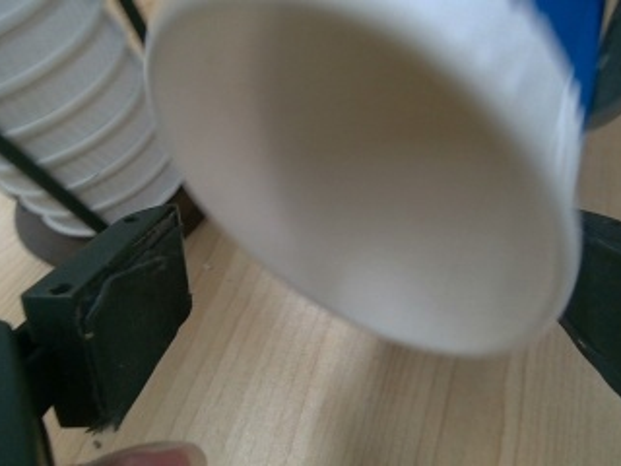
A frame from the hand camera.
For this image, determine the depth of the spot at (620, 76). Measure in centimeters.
about 7.6 centimeters
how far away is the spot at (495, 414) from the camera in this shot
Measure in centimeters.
about 13.5 centimeters
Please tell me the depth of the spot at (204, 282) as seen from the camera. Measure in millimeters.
about 187 millimeters
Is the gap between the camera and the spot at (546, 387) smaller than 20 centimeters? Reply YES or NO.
YES
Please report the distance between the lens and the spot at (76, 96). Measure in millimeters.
about 150 millimeters
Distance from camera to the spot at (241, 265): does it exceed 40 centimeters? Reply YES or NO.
NO
